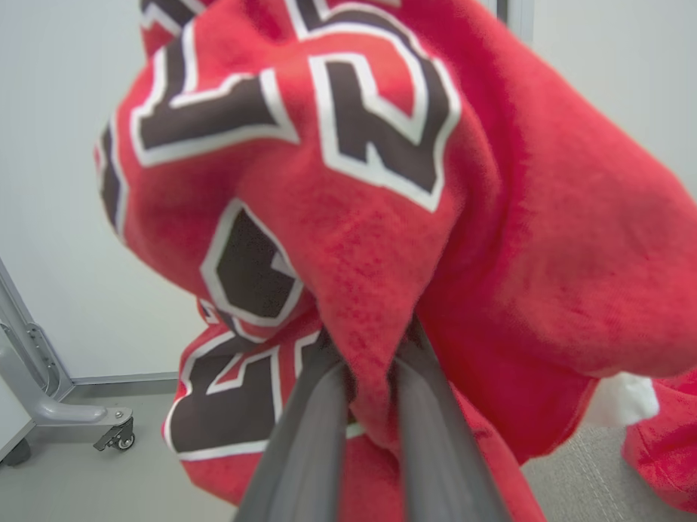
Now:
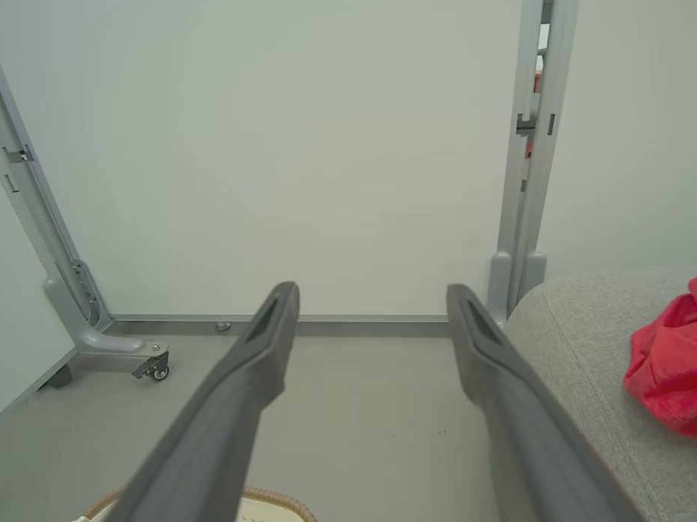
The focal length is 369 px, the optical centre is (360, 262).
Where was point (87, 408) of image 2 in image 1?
[46, 488]
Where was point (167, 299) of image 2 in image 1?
[130, 357]
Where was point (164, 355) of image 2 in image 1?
[127, 422]
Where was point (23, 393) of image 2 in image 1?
out of view
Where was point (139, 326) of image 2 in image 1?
[104, 388]
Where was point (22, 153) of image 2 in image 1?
out of view
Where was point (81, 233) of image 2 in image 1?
[34, 295]
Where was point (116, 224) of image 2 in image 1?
[70, 283]
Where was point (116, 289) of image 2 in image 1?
[76, 351]
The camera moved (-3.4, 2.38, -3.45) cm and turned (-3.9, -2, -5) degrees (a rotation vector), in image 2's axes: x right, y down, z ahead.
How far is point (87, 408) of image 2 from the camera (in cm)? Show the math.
In image 1: (46, 488)
Lens distortion: too large to triangulate
Depth by eye ~ 72.4 cm
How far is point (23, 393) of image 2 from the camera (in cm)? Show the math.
In image 1: out of view, so can't triangulate
Depth by eye ~ 65.5 cm
